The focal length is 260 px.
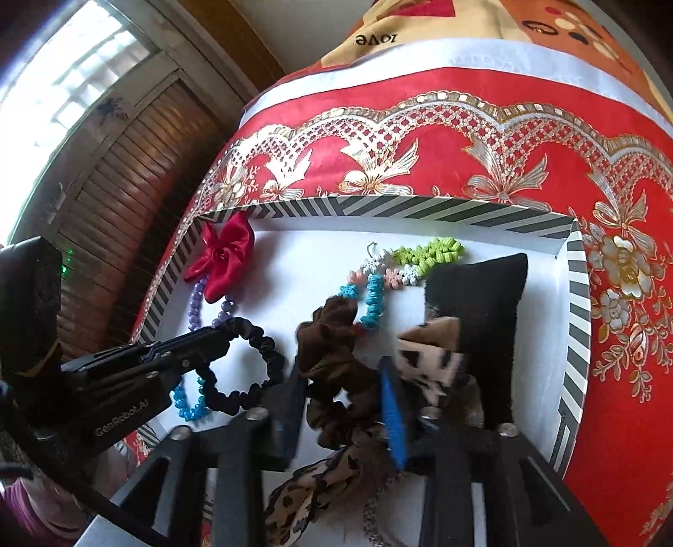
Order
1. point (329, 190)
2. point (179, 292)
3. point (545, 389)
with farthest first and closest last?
point (179, 292)
point (329, 190)
point (545, 389)

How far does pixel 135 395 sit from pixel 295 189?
225mm

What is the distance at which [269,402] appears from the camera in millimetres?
89

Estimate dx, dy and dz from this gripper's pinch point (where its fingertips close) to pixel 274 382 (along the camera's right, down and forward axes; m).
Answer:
(-0.042, 0.016, 0.026)

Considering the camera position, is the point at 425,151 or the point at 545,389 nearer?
the point at 545,389

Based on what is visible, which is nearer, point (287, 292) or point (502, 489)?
point (502, 489)

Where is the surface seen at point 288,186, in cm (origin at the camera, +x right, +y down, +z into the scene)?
(-5.2, -11.6, 24.8)

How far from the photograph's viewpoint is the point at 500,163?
0.481ft

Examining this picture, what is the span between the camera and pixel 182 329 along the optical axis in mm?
231

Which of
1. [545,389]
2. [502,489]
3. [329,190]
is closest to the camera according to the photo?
[502,489]

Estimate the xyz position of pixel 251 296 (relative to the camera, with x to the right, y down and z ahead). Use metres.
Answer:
(-0.071, -0.002, 0.204)

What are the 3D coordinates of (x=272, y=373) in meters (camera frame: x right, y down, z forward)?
(-0.042, 0.048, 0.157)

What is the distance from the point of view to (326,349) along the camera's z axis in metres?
0.115

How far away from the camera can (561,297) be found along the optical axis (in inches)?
4.08

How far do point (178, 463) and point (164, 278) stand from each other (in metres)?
0.233

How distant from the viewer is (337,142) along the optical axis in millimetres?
213

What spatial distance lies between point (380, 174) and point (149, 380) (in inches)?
8.44

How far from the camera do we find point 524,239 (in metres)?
0.118

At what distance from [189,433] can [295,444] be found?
0.114 feet

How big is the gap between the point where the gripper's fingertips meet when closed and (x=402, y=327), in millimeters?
42

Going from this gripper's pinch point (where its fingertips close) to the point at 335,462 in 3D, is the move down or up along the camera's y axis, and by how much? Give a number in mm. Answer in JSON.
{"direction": "down", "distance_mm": 39}

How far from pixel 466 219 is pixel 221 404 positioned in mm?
192

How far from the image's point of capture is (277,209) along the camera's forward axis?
7.52 inches

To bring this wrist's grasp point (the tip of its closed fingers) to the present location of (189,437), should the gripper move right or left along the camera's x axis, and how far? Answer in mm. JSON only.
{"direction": "left", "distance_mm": 48}

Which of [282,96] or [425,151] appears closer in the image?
[425,151]

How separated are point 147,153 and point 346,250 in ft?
1.593

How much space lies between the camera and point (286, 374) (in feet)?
0.525
